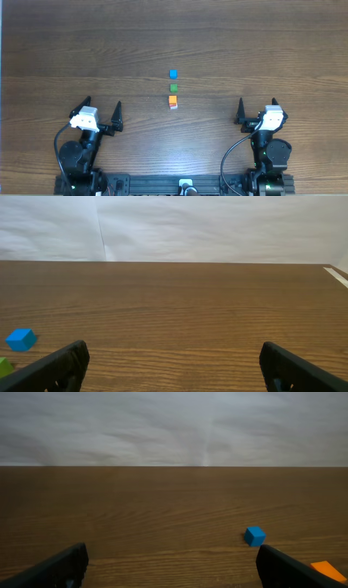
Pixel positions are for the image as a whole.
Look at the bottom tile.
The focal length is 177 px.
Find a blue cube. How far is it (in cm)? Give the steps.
Location: (255, 535)
Edge pixels: (254, 526), (254, 546)
Span in pixels = 546 − 526 = 20 px
True span ≈ 3.8 cm
Depth = focal length × true span ÷ span in pixels = 177 × 3.8 ÷ 20 = 33.6 cm
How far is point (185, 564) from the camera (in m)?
0.30
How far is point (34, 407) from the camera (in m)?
0.49
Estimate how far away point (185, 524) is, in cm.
38.7
